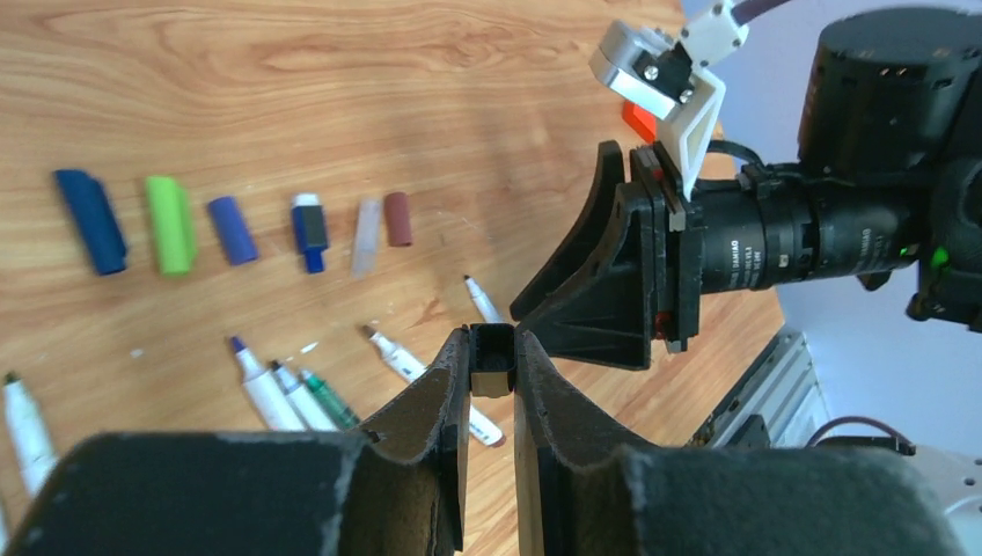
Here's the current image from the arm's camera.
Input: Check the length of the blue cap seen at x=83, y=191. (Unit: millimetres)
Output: 42 mm
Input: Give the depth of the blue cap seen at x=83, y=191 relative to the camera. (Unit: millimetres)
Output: 191 mm
